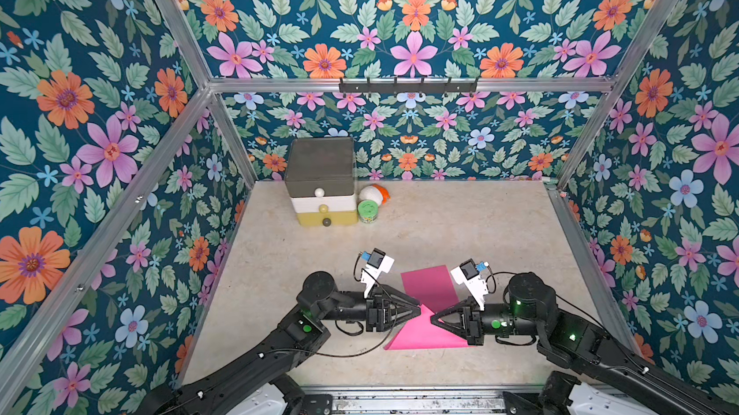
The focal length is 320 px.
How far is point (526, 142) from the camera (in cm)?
113.6
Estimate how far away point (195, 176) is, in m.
0.936
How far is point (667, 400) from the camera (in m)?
0.448
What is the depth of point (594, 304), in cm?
93.0
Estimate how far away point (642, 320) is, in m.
0.888
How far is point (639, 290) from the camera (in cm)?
89.6
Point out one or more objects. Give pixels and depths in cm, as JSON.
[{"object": "black hook rail", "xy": [396, 88], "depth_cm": 94.8}, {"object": "green lidded can", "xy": [368, 210], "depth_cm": 107.0}, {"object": "small drawer cabinet", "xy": [320, 183], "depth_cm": 94.5}, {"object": "orange white plush toy", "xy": [371, 191], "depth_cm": 111.3}]
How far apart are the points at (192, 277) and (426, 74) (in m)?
0.889
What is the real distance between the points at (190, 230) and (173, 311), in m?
0.219
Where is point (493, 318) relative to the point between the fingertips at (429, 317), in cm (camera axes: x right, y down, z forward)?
10.9, -1.9, -5.8
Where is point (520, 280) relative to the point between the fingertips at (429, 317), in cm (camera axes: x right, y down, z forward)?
14.2, -9.5, -9.7
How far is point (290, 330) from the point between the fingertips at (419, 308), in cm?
24.4
